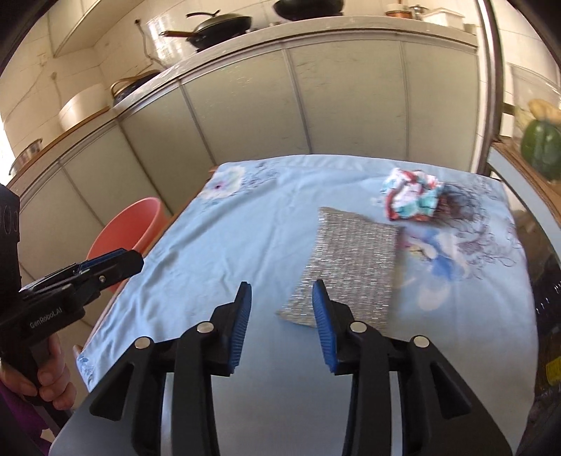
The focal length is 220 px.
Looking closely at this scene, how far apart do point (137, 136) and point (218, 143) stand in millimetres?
409

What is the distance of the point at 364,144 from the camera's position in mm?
729

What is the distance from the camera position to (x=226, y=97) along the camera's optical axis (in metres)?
0.65

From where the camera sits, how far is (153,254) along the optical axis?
0.28 metres

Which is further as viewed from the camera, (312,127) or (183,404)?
(312,127)

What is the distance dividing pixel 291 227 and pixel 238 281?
0.08m

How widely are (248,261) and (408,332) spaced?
6.71 inches

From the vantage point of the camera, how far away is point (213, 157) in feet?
2.71

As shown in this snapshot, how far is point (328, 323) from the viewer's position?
8.0 centimetres

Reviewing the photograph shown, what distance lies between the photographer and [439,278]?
0.502 ft

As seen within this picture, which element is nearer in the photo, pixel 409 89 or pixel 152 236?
pixel 152 236

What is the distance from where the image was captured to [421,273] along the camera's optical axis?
163 mm

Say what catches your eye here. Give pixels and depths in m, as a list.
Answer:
- pink bin [124, 233]: 0.426 m

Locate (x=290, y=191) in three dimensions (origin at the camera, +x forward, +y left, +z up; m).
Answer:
(0.292, -0.014, 0.054)

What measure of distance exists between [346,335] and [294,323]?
102 millimetres

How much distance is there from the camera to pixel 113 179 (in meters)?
0.69

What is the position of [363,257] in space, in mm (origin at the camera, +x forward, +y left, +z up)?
(186, -75, -24)

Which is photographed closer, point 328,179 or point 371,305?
point 371,305
